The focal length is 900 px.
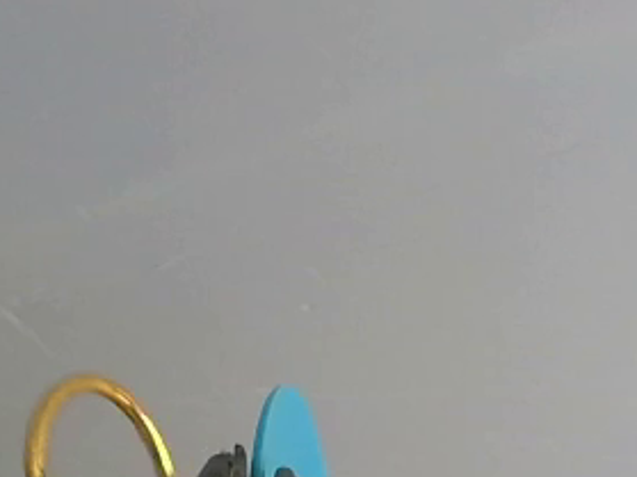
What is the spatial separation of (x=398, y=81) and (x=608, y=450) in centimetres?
25.8

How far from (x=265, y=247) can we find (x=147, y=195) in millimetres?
47

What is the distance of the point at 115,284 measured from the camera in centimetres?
32.3

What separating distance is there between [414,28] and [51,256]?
0.145 m

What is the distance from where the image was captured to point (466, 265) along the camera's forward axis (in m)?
0.328

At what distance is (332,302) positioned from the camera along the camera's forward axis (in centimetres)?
34.0

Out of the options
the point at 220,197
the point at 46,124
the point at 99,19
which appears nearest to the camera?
the point at 99,19

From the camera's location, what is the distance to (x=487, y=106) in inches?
10.79

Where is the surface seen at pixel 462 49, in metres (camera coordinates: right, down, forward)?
(0.039, -0.051, 0.259)

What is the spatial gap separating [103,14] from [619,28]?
13.9 centimetres

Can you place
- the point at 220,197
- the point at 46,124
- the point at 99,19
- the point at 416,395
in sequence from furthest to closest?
1. the point at 416,395
2. the point at 220,197
3. the point at 46,124
4. the point at 99,19

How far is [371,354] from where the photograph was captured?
367 mm

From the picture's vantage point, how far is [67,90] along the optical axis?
259 millimetres

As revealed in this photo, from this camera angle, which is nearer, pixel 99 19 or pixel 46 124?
pixel 99 19

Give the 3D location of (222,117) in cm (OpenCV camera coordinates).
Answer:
(-2.9, -3.5, 27.0)

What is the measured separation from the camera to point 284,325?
1.144 ft

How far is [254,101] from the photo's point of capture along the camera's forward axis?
26.7 centimetres

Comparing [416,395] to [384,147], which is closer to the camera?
[384,147]

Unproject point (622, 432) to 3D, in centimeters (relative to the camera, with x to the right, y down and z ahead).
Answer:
(14.4, 9.2, 42.5)

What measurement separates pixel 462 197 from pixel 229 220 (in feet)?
0.253

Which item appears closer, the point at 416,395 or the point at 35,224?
the point at 35,224

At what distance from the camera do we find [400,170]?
0.956ft

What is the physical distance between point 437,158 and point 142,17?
10.1 centimetres
